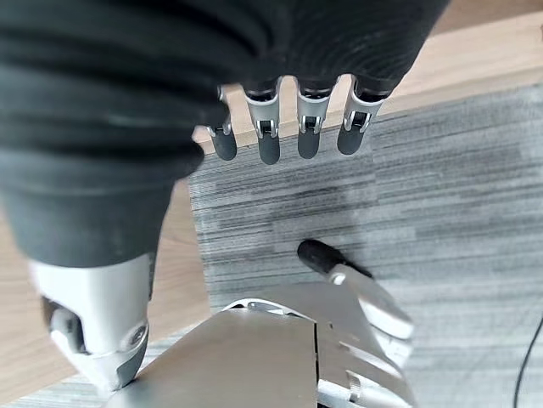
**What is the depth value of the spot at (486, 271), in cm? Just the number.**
53.8

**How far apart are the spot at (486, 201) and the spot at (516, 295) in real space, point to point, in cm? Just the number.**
18.9

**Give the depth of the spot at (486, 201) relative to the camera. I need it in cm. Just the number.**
55.1

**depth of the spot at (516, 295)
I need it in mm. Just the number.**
519

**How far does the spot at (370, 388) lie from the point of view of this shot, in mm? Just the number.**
140

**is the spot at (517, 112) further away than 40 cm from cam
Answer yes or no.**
Yes.

